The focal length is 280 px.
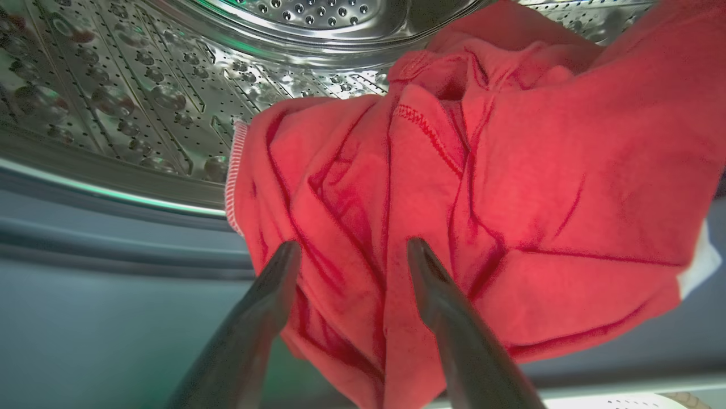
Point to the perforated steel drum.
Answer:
[142,86]

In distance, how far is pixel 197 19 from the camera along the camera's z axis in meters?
0.29
